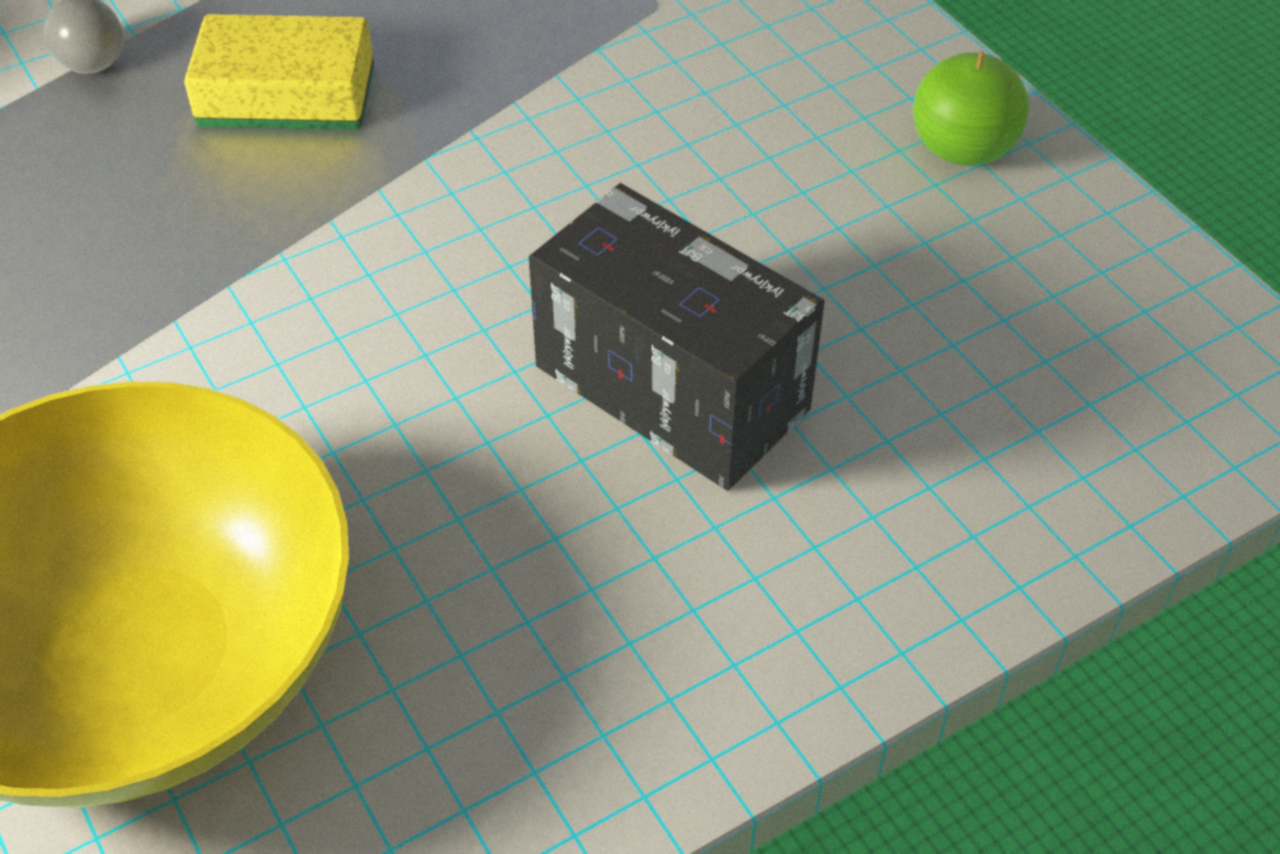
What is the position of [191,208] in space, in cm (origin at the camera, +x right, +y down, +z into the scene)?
(-23.8, -11.6, 88.3)

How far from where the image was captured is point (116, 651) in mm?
705

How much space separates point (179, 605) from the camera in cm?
72.0

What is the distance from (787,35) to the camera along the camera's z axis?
979 millimetres

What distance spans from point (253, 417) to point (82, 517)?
9.4 centimetres

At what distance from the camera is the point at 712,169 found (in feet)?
2.968

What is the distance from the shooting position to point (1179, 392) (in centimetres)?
80.5

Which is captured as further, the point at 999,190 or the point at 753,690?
the point at 999,190

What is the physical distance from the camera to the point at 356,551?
743mm

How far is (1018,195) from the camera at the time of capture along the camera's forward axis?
2.928ft

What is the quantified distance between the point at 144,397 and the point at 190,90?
0.808ft

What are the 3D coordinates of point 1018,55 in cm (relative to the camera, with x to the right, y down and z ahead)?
(52.2, -51.3, 229.8)

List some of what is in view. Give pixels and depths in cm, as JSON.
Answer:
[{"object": "bowl", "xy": [154, 586], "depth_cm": 72.6}, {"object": "box", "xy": [675, 333], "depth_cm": 72.3}]

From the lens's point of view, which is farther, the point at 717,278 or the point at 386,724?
the point at 717,278

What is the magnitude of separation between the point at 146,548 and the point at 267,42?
32.3 cm

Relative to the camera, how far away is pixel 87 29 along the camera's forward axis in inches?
36.31

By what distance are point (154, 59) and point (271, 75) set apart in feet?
0.339

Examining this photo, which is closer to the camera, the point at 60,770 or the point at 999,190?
the point at 60,770
